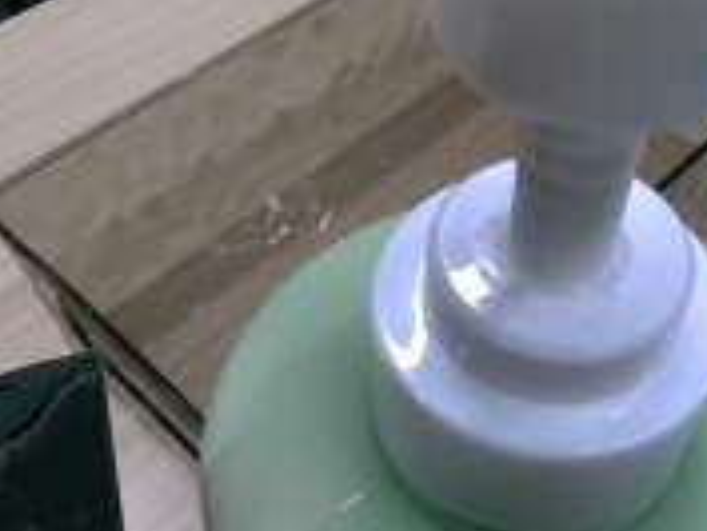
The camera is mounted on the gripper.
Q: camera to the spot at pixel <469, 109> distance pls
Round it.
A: 41 centimetres
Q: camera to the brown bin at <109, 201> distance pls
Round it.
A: 32 centimetres
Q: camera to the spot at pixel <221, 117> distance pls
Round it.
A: 34 centimetres
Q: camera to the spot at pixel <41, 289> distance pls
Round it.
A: 29 centimetres
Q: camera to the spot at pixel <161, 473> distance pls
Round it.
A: 31 centimetres
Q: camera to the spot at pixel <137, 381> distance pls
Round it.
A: 26 centimetres
